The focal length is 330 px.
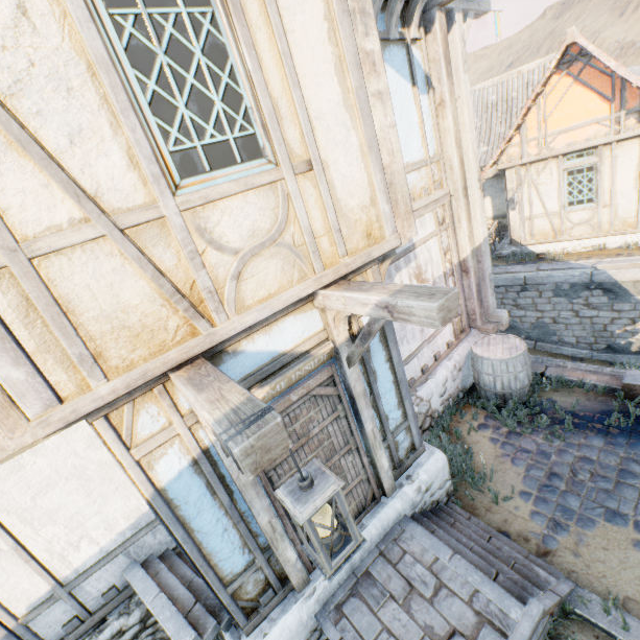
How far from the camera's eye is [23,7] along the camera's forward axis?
1.79 metres

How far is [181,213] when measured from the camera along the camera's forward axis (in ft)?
7.64

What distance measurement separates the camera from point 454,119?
5814 mm

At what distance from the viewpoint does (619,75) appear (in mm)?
8591

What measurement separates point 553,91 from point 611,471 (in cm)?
1090

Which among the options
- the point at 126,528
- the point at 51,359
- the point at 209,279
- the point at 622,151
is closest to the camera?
the point at 51,359

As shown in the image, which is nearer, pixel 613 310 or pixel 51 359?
pixel 51 359

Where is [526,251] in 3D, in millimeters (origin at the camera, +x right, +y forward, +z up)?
(7784, 12518, 2593)

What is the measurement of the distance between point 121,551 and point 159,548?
46 centimetres

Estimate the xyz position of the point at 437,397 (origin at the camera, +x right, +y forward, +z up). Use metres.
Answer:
(2.26, 6.36, -1.48)

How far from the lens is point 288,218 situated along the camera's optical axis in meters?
2.86

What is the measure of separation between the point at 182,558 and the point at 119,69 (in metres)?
5.23

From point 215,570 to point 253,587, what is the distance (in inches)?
22.1

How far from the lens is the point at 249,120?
2551 mm

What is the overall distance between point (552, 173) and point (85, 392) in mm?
13995

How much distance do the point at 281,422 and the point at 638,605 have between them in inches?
185

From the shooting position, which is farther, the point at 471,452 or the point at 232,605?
the point at 471,452

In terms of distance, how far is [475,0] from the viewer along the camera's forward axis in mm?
5898

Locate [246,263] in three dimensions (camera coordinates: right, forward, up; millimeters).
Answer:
(-587, 2699, 454)

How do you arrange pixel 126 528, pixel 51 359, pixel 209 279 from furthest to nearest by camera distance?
pixel 126 528 → pixel 209 279 → pixel 51 359

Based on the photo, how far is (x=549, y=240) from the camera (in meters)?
12.0

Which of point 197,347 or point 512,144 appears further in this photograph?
point 512,144

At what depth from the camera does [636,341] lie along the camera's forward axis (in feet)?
33.9
